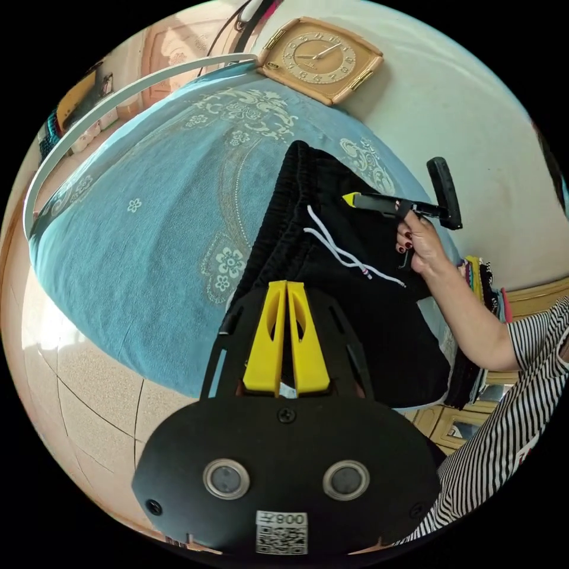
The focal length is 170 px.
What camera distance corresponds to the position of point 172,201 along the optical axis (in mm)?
249

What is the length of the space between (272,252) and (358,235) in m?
0.239

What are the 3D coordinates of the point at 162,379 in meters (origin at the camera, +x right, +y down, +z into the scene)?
(-0.224, 0.162, 0.222)

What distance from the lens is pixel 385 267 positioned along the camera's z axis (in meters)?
0.428

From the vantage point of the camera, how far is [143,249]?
223mm

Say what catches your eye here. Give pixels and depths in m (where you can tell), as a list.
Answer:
- square clock (320,59)
- white drawstring (344,255): 0.368 m
- black long pants (355,296): 0.366 m

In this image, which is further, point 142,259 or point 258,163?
point 258,163

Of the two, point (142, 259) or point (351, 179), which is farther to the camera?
point (351, 179)

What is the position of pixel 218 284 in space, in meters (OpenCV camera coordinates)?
(-0.120, -0.009, 0.277)

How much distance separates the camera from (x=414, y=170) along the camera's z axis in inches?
28.37

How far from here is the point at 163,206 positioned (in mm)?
241

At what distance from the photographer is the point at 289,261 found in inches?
12.39

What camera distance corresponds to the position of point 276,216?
1.063ft

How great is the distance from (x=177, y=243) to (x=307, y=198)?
11.25 inches

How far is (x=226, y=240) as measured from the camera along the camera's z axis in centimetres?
29.0

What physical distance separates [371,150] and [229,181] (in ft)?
2.390

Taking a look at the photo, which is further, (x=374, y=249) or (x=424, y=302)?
(x=424, y=302)

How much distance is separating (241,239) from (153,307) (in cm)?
20.2
